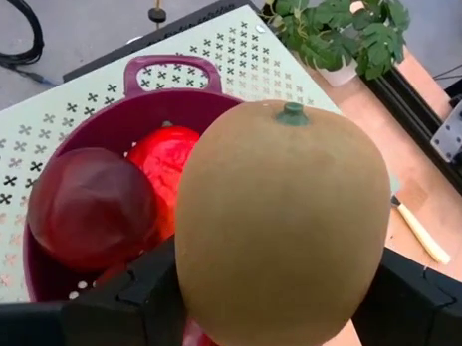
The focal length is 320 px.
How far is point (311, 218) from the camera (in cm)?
6.6
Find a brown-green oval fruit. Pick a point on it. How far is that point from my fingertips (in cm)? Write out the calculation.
Where the fingertips would meet: at (263, 238), depth ≈ 11.0 cm
Brown-green oval fruit: at (283, 209), depth ≈ 6.6 cm
Forward = object depth − fingertip depth = 6.6 − 11.0 = -4.4 cm
Right of the fingertips ≈ 0.0 cm
Down from the fingertips ≈ -1.3 cm
Total distance = √(forward² + right² + down²) = √((-4.4)² + 0.0² + (-1.3)²) = 4.6 cm
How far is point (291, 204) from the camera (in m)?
0.066
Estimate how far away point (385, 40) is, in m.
0.435
